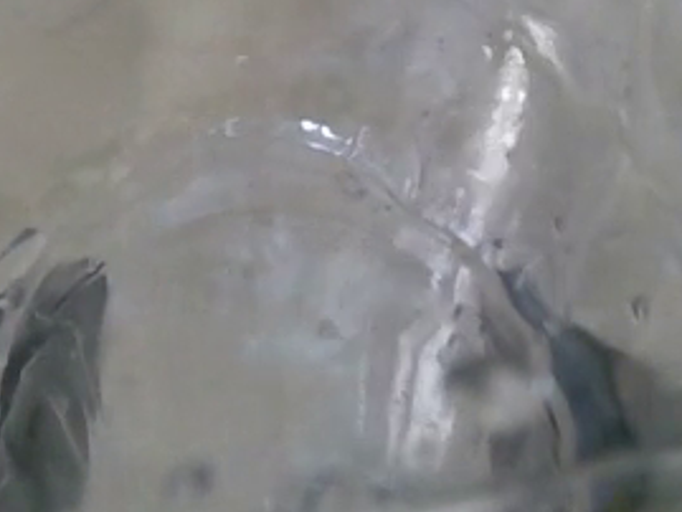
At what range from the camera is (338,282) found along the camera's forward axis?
0.822 ft

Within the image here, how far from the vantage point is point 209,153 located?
27.4cm

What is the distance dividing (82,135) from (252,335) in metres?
0.085

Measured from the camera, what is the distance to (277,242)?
0.259m

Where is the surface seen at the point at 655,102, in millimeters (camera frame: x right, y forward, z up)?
(86, 266, 42)

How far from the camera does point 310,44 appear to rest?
280 millimetres

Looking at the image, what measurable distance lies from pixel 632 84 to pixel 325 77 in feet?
0.279

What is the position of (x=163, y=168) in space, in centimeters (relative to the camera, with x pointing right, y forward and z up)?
(-4.9, 27.5, 2.5)

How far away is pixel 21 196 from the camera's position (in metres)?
0.287

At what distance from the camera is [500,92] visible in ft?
0.899

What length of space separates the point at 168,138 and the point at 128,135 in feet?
0.042

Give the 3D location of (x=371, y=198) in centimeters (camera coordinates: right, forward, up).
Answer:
(0.8, 26.3, 1.6)

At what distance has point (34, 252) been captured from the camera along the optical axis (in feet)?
0.916

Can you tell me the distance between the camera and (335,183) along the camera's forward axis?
26.5 cm

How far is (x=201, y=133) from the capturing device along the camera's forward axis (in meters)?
0.277

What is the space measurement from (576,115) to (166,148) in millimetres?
115
